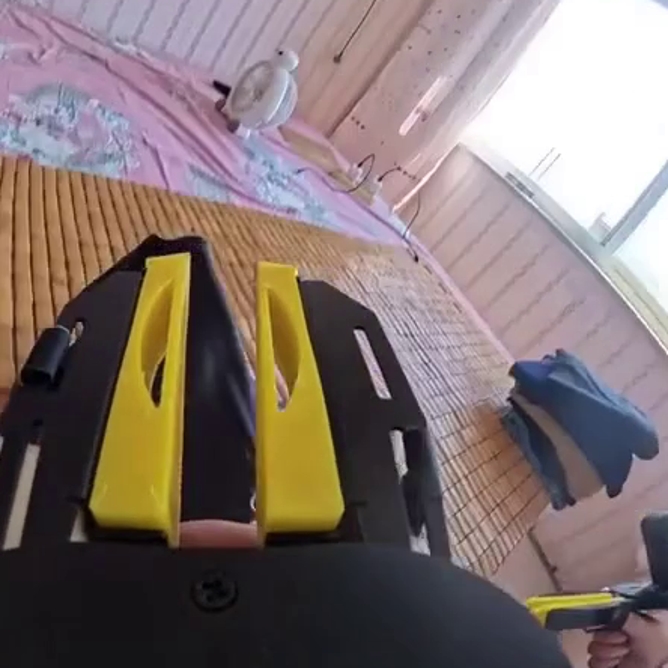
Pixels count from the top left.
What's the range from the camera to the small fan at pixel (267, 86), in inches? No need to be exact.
Maybe 45 in.
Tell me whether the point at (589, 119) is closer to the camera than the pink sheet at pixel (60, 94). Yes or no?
No.
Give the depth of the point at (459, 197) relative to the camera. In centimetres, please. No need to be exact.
The point at (459, 197) sits about 204 cm away.
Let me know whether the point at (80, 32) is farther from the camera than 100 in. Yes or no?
No.
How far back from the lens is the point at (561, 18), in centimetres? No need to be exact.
Close to 176 cm.
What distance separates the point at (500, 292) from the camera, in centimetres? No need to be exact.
It's roughly 194 cm from the lens.
